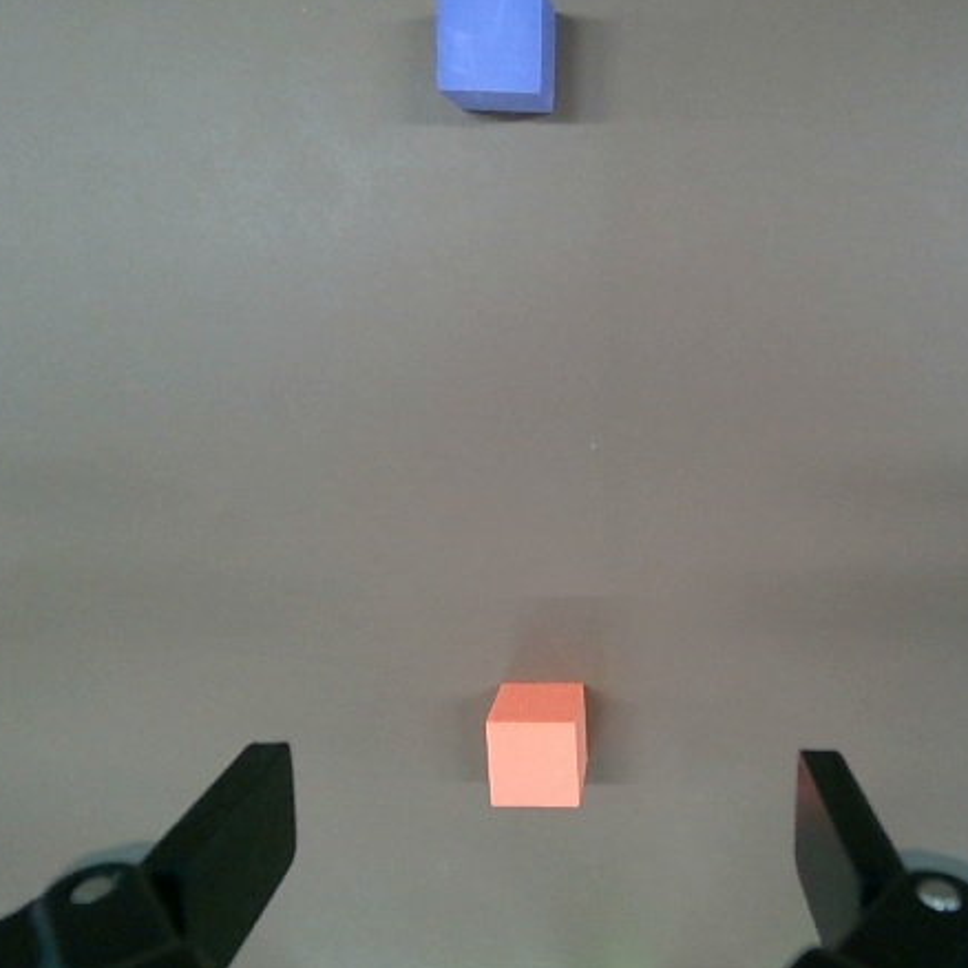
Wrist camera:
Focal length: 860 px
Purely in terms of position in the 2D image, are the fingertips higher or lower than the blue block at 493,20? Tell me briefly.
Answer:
In the 2D image, the fingertips appear lower than the blue block at 493,20.
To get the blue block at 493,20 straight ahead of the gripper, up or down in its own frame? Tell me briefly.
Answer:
Move up.
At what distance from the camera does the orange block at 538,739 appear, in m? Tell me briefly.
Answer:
The orange block at 538,739 sits about 0.569 m away.
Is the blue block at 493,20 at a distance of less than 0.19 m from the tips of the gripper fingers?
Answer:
Nope.
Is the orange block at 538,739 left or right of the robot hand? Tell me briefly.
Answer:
Looks like left.
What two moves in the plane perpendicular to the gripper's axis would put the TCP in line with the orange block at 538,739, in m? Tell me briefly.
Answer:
The gripper should go 0.033 m left and 0.176 m down.
